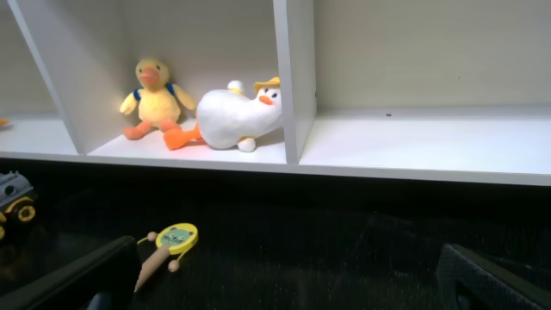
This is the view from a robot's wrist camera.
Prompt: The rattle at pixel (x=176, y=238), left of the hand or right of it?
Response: Left

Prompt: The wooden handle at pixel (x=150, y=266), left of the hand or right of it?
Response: Left

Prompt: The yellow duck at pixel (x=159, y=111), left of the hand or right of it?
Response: Left

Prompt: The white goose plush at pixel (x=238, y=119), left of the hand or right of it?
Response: Left

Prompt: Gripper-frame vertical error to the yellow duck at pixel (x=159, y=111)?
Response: 7.4 centimeters down

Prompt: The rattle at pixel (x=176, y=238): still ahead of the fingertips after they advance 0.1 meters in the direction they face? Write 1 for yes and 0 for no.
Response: 1

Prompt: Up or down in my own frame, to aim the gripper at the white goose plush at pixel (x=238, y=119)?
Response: Down

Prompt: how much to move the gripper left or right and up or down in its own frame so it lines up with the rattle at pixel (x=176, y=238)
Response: 12.1 centimeters left; 17.3 centimeters down

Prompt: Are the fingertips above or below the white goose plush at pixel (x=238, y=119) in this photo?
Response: Below

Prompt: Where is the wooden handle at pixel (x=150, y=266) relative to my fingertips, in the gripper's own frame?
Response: 13.5 centimeters left; 17.2 centimeters down; 13.4 centimeters forward

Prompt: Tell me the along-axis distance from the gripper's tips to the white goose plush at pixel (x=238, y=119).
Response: 25.0 centimeters

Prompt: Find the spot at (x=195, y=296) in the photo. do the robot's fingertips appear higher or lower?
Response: Higher

